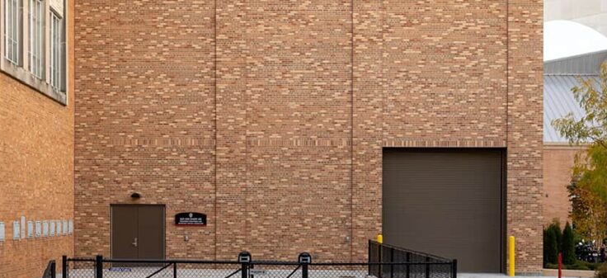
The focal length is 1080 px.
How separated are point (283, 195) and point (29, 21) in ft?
32.9

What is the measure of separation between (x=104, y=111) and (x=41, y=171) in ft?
15.6

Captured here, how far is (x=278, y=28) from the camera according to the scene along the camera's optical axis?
3388 cm

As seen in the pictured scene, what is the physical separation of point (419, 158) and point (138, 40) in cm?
960

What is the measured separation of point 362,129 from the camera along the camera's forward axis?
3383 centimetres

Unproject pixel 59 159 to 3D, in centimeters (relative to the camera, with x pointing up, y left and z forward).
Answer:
(-60, 712, 3177)

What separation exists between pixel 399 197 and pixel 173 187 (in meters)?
7.15

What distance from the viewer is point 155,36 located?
33843 mm

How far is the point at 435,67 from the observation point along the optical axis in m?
33.9

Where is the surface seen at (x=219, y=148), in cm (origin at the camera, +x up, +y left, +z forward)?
(-31, 261, 3382)

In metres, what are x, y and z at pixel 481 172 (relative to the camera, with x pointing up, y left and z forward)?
(-1.08, -5.66, 34.46)

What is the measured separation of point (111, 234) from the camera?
34.1m

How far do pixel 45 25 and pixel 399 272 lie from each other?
1273 centimetres

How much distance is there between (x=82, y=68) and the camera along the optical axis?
111 ft

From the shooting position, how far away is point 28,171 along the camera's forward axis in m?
27.9

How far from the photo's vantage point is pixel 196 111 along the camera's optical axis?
33.9 m

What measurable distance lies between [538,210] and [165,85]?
1232 centimetres

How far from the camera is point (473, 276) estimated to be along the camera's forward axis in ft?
109
